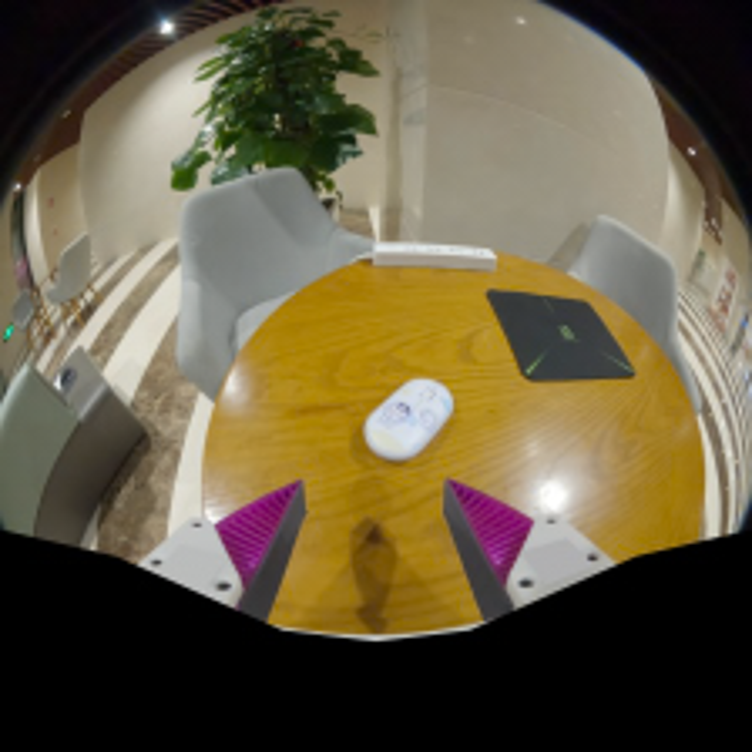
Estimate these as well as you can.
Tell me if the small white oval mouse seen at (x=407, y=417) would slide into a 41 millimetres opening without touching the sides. no
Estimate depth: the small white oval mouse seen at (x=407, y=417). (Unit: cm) 27.1 centimetres
